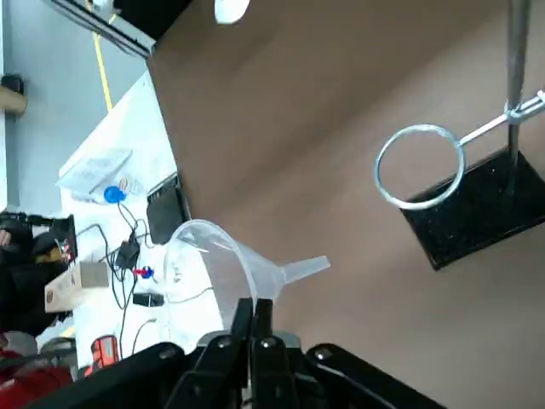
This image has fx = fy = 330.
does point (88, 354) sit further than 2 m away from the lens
No

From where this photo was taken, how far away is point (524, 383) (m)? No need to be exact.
Point (524, 383) sits about 0.49 m away.

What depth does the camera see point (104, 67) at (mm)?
Roughly 2969 mm.

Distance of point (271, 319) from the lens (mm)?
About 131 mm.

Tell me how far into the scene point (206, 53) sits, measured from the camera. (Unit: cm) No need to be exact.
I'd say 104 cm.

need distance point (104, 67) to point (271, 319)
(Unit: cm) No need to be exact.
They're about 349 cm apart.

